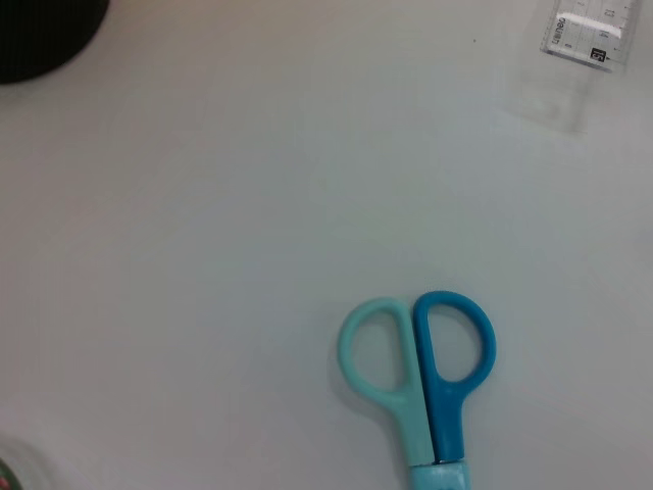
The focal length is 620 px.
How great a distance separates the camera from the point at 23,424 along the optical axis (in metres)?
0.205

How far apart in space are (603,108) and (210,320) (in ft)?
0.540

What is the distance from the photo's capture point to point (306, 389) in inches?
8.21

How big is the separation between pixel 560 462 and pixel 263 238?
12.4 centimetres

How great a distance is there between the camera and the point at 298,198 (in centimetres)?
22.6

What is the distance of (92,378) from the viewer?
20.9cm

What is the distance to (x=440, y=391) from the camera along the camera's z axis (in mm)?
203

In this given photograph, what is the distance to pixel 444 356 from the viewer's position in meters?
0.212

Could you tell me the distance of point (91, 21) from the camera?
0.236 metres

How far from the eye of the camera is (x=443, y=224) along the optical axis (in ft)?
0.734

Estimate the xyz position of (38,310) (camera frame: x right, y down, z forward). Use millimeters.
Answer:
(-96, 22, 215)

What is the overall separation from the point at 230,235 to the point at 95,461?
0.282ft

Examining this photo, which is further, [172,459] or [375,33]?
[375,33]

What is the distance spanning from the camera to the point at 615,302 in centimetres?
21.7

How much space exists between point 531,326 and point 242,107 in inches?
5.14

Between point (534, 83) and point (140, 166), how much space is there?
0.495 ft

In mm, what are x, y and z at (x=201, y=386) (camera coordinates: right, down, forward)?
(-40, 46, 208)

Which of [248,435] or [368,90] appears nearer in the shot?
[248,435]

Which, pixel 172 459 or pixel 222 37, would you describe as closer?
pixel 172 459

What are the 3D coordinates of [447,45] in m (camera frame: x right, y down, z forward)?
(0.049, -0.078, 0.242)

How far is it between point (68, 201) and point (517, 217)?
161mm
